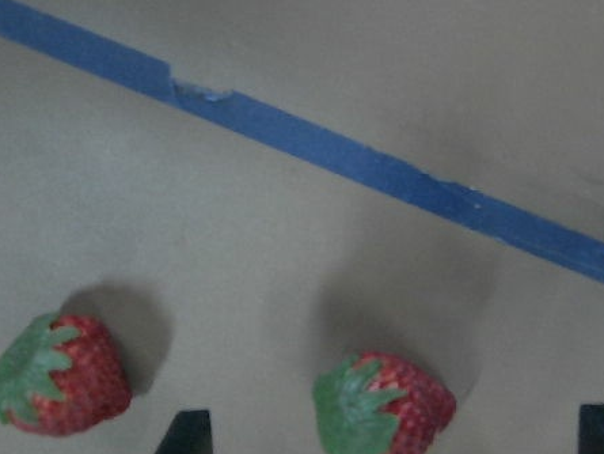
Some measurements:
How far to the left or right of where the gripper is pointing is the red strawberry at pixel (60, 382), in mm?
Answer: 83 left
